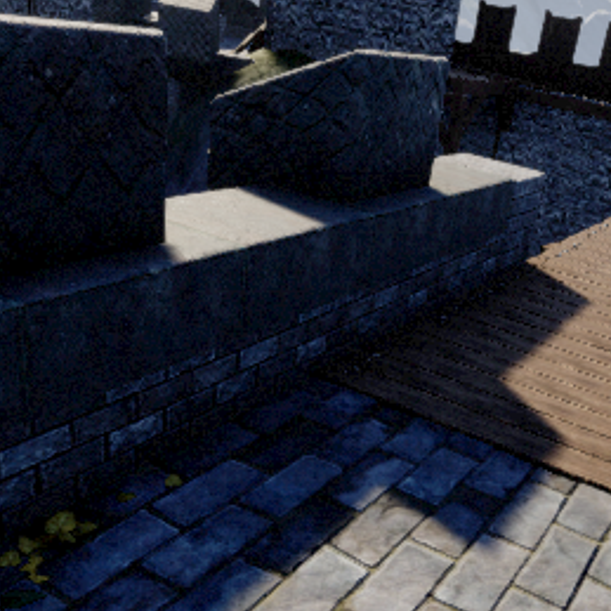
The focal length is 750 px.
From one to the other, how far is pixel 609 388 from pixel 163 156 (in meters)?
3.56

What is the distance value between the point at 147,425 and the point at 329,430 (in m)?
1.12

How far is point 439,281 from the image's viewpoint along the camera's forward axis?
654cm

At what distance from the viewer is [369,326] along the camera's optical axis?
5679 mm

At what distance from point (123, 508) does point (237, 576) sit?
74 centimetres

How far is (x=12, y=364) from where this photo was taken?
3.21m

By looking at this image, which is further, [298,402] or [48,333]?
[298,402]

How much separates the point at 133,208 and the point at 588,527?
2.83 metres

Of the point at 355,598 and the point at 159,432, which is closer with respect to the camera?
the point at 355,598

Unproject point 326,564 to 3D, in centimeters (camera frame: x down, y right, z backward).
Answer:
(119, 10, -336)

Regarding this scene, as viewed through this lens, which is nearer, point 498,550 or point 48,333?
point 48,333

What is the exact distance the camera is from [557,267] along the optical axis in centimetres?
835

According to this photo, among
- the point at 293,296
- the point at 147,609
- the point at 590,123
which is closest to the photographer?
the point at 147,609

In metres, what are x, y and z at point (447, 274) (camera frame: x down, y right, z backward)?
(-0.25, 1.27, -6.63)

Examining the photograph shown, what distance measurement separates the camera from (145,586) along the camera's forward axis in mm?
3199

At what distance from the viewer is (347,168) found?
536 centimetres

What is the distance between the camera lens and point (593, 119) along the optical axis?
68.6 ft

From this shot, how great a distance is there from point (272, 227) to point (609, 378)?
9.50 feet

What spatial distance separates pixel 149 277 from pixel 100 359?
441mm

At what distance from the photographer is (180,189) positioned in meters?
21.3

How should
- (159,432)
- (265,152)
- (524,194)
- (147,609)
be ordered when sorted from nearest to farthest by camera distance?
1. (147,609)
2. (159,432)
3. (265,152)
4. (524,194)

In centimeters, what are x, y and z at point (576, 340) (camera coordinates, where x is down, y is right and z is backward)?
(31, 237, -630)

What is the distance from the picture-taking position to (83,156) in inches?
141
